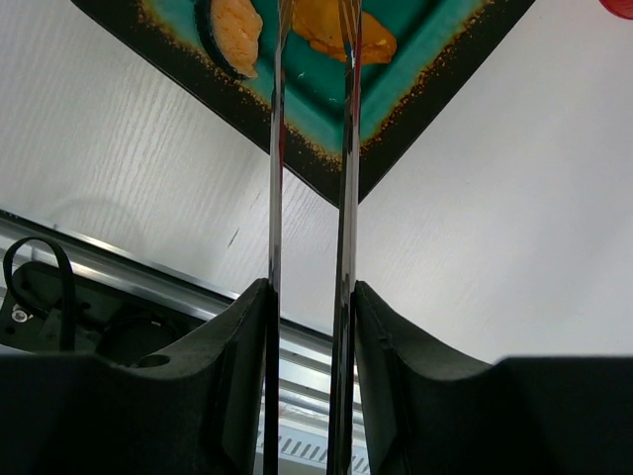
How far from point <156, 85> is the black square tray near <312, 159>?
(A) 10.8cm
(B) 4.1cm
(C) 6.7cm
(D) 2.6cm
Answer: (A) 10.8cm
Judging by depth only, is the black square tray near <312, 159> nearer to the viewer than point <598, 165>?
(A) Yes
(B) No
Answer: (A) Yes
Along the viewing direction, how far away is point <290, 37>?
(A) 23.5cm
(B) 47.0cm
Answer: (A) 23.5cm
